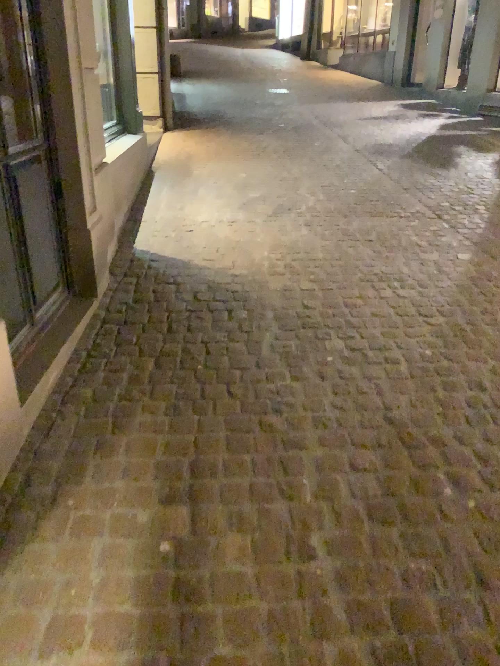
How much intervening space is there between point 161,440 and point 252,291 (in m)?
1.27

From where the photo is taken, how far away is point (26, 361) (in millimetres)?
1946

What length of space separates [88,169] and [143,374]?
1158mm

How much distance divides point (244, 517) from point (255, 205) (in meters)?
3.12

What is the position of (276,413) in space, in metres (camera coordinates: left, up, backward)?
(-0.10, -0.33, -2.06)

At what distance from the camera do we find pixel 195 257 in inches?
133

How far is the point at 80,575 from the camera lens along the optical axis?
1.43 m

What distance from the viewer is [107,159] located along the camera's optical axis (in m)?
3.48

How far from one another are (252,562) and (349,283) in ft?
6.31

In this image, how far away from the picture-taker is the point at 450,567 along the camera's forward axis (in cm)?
149

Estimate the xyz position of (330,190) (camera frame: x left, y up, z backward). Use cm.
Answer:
(-71, 118, -479)

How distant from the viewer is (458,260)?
348 cm

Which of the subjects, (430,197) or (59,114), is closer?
(59,114)

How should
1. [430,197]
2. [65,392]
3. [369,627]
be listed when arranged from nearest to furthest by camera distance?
1. [369,627]
2. [65,392]
3. [430,197]

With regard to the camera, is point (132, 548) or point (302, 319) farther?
point (302, 319)

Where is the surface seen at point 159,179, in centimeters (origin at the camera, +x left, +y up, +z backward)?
(80, 130, -491)

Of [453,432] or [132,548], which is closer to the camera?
[132,548]

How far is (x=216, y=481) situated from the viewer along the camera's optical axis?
1742 mm

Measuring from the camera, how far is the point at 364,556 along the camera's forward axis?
1.51m

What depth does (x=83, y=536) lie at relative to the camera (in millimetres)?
1538

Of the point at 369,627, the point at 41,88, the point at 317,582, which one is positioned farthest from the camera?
the point at 41,88

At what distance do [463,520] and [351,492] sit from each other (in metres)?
0.33

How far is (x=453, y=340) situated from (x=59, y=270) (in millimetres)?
1870
